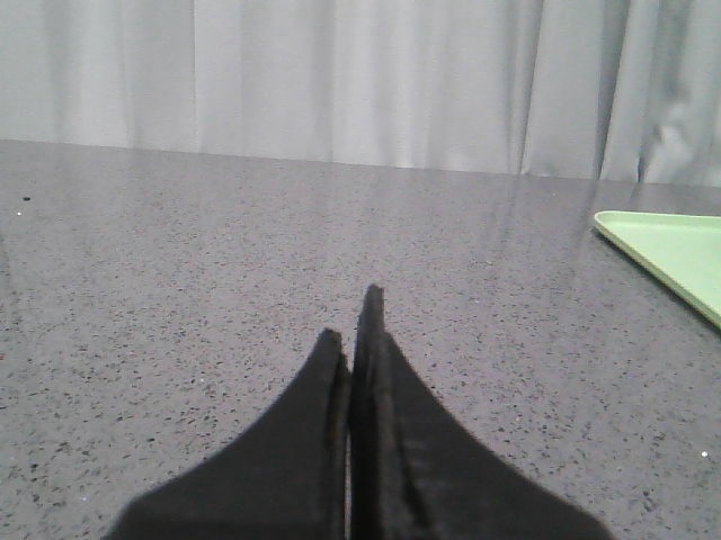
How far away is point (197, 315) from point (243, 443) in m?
0.27

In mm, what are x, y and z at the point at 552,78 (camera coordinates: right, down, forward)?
(244, -213, 710)

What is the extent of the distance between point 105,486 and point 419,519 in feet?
0.62

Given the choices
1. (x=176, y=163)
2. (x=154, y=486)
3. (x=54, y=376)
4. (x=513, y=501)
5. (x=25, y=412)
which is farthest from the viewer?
(x=176, y=163)

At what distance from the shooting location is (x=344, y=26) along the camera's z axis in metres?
0.69

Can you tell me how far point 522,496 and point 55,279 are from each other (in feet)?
1.23

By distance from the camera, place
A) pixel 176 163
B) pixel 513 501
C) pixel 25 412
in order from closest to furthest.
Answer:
pixel 513 501 < pixel 25 412 < pixel 176 163

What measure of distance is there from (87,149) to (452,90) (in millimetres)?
481

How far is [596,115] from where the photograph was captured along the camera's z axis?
2.399 feet

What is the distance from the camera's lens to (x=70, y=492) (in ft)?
0.67

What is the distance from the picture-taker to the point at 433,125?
73.7 centimetres

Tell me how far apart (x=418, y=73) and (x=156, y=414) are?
0.57 metres

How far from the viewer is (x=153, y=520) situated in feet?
0.18

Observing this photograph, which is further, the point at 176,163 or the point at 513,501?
the point at 176,163

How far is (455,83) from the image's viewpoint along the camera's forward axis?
71.8 centimetres

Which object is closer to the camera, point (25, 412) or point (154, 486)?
point (154, 486)

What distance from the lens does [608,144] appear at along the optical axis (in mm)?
745

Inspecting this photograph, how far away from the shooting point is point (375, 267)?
0.42 meters

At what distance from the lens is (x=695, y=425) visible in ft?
0.87

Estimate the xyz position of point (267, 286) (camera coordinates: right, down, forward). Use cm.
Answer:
(-6.4, 2.8, 37.7)

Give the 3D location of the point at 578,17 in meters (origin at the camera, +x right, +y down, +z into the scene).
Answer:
(0.266, -0.279, 0.682)

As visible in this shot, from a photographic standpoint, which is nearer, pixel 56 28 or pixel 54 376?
pixel 54 376

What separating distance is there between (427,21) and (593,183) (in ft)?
0.99
